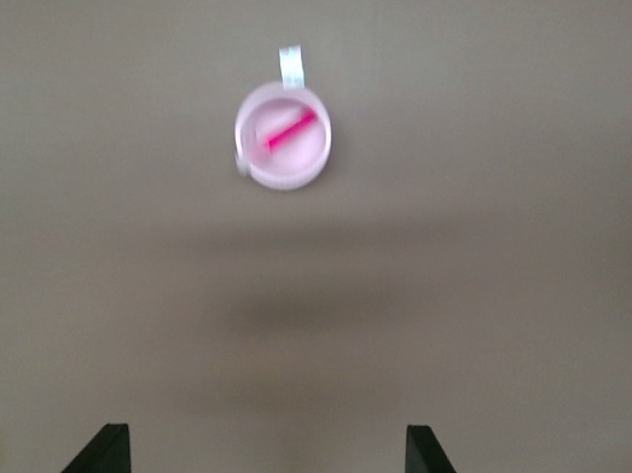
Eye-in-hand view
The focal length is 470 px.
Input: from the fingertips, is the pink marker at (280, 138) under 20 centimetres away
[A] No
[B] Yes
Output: [A] No
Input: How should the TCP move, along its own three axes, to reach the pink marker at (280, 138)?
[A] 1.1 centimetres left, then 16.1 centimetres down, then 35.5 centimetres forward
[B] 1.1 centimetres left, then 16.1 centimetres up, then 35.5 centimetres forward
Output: [B] 1.1 centimetres left, then 16.1 centimetres up, then 35.5 centimetres forward
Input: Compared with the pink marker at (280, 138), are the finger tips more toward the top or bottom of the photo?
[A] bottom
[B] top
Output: [A] bottom
